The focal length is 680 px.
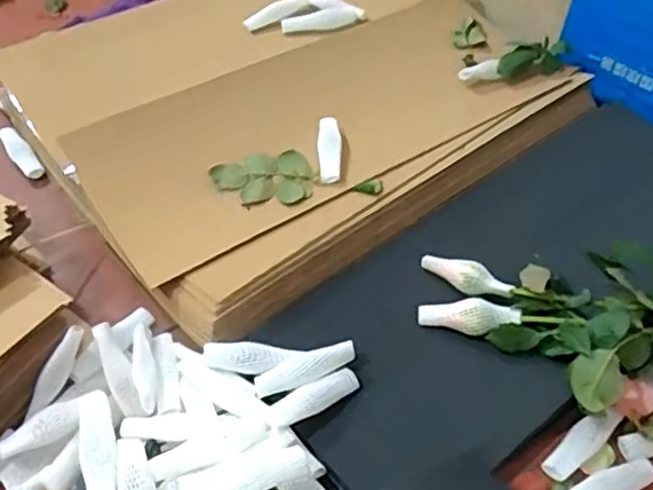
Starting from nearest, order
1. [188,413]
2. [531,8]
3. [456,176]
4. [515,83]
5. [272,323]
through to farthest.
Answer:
[188,413], [272,323], [456,176], [515,83], [531,8]

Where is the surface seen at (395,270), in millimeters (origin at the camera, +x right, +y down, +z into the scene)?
(64, 24, 641)

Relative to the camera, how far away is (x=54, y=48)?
32.55 inches

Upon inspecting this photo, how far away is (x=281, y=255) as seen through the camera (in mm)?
622

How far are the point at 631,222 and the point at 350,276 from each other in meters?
0.393

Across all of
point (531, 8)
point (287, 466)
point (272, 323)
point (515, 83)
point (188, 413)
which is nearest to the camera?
point (287, 466)

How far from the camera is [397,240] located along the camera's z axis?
26.00 inches

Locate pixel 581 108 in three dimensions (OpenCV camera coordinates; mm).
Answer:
(301, -162, 820)

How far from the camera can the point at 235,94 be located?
2.657 feet

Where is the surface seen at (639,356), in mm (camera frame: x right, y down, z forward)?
(257, 92, 571)

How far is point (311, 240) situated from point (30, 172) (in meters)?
0.356

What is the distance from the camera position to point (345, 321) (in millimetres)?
599

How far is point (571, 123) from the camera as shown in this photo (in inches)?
31.80

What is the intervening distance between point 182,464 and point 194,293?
0.154 meters

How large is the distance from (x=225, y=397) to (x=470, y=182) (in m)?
0.343

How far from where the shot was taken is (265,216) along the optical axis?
2.173 ft

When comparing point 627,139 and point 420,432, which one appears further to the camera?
point 627,139

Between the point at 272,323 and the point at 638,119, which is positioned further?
the point at 638,119

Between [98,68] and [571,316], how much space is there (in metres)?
0.627

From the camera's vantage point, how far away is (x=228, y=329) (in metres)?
0.571

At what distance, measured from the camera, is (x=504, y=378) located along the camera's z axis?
57.2 cm

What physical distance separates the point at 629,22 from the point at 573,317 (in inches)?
16.99

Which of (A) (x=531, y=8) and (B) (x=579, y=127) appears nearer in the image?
(B) (x=579, y=127)
